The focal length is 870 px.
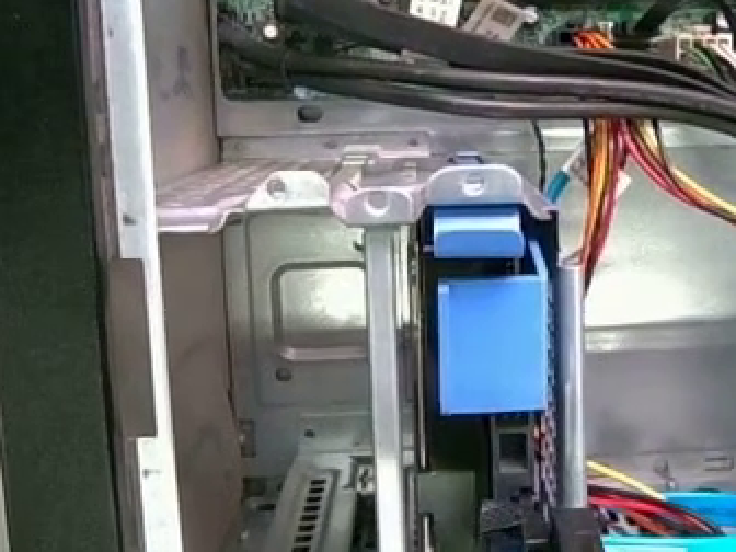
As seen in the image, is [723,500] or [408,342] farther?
[723,500]

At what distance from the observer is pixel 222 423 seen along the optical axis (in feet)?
0.978

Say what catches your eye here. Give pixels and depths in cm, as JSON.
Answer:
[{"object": "disk", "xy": [493, 320], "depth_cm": 16.4}]

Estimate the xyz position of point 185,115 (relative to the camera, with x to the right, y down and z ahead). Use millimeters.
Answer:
(-55, -50, 272)

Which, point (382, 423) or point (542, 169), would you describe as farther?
point (542, 169)

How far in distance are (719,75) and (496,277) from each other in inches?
5.36

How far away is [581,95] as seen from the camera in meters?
0.224

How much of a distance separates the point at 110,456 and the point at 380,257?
5.8 cm

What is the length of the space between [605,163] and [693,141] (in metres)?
0.090

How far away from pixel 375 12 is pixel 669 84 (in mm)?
84

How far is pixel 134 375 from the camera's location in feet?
0.520

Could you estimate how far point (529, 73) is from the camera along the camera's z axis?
0.731 feet

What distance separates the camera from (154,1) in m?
0.243

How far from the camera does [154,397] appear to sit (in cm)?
16.0

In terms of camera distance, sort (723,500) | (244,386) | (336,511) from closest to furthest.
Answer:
(723,500), (336,511), (244,386)

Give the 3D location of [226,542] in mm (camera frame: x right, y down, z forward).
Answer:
(-42, 81, 281)

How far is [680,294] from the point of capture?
0.321 metres

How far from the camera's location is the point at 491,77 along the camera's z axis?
0.222 m
